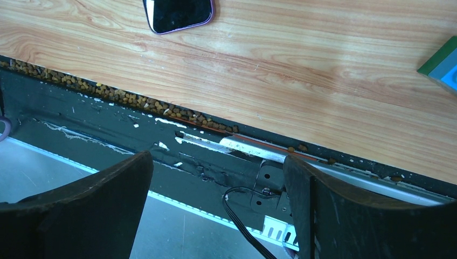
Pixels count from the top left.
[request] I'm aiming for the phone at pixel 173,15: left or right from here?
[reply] left
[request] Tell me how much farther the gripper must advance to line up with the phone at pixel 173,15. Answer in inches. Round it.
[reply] 6 in
